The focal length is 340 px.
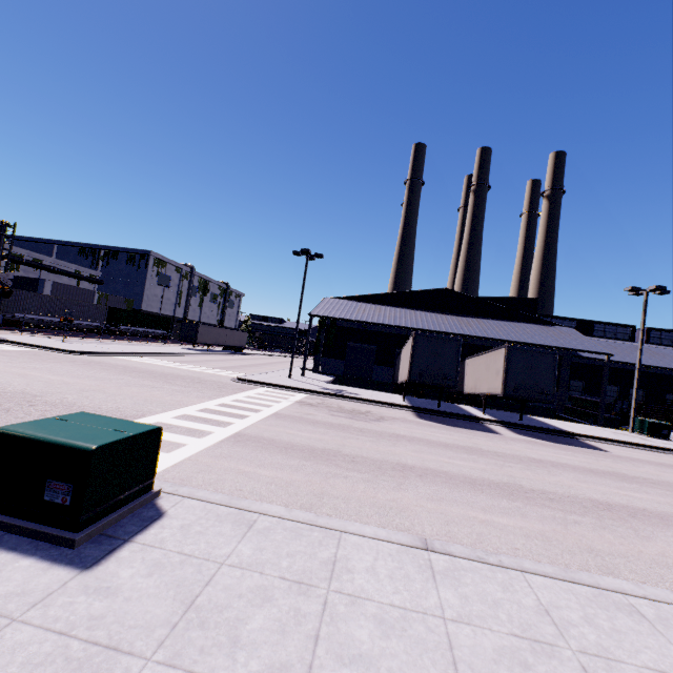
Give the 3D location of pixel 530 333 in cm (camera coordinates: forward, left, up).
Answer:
(2914, -1680, 23)

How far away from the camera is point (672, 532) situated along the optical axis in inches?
292

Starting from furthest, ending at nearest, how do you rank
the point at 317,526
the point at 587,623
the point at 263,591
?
1. the point at 317,526
2. the point at 587,623
3. the point at 263,591

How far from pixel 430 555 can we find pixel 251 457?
492 cm

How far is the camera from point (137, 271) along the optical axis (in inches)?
2430

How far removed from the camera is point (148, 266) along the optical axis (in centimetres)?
6097

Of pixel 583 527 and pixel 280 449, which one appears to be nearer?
pixel 583 527

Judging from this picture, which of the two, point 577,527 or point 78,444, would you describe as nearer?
point 78,444

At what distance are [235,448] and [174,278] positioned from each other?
228 feet

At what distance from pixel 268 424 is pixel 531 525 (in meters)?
8.12

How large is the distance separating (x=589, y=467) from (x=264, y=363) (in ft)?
116

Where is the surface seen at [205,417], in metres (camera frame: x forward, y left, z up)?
(11.43, 4.45, -2.77)

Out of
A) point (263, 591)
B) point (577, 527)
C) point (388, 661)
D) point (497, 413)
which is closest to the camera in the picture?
point (388, 661)

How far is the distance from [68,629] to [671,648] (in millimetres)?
5949

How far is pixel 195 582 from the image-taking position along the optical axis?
3.56 m

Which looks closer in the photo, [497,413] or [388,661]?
[388,661]

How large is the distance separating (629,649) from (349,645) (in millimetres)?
2994

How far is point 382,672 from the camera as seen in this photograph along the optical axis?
2.84 meters

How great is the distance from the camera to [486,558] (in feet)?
15.6

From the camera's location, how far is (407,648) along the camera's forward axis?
10.2 feet

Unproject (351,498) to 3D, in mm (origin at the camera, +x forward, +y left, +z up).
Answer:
(6758, -306, -3263)

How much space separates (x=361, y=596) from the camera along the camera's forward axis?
370 centimetres

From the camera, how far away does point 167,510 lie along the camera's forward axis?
191 inches
